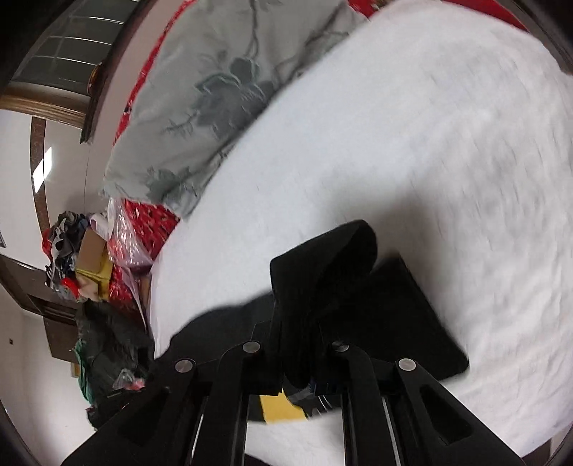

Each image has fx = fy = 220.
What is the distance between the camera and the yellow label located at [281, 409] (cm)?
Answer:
16.9
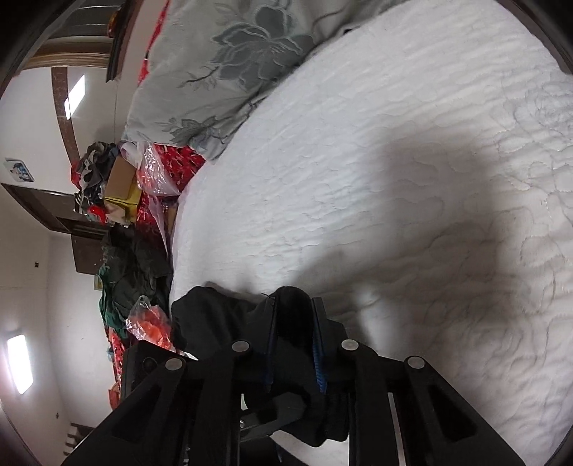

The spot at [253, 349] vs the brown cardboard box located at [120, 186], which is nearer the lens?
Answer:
spot at [253, 349]
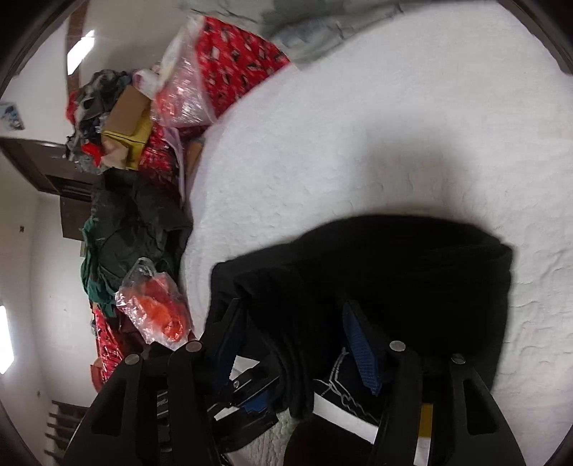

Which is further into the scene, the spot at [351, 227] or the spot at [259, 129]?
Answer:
spot at [259, 129]
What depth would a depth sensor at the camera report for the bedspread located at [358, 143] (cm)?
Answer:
19.0
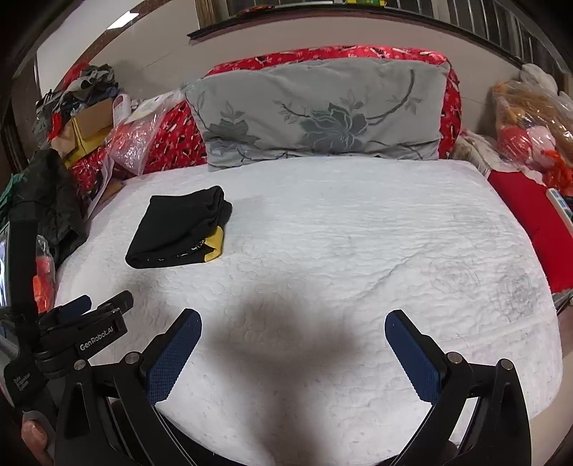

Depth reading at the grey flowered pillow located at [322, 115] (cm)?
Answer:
42.2
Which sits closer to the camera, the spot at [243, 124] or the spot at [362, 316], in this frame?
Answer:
spot at [362, 316]
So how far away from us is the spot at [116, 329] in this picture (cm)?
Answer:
11.4
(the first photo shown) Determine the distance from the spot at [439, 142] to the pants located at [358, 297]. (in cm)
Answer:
12.9
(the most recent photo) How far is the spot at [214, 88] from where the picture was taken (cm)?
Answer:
39.3
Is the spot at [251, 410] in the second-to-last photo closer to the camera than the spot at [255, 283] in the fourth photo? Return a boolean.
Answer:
True
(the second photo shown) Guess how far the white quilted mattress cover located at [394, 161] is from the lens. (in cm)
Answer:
13.4
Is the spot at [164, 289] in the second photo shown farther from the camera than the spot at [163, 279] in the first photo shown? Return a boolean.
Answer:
True
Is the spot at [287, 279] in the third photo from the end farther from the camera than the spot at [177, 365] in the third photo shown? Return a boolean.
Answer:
True
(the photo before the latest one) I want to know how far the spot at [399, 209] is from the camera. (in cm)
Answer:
15.5
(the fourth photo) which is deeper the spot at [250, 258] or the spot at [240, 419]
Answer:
spot at [250, 258]
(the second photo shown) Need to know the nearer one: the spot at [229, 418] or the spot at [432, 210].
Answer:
spot at [229, 418]
